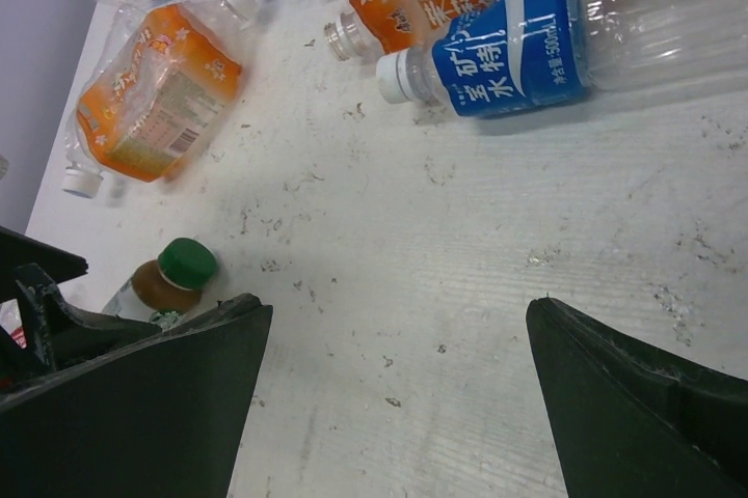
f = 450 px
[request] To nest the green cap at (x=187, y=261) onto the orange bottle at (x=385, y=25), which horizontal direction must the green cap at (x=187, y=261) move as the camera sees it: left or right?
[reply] right
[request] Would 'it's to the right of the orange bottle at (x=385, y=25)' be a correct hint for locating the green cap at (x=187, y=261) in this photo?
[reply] no
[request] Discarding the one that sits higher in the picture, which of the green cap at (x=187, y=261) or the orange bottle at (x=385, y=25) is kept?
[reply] the green cap
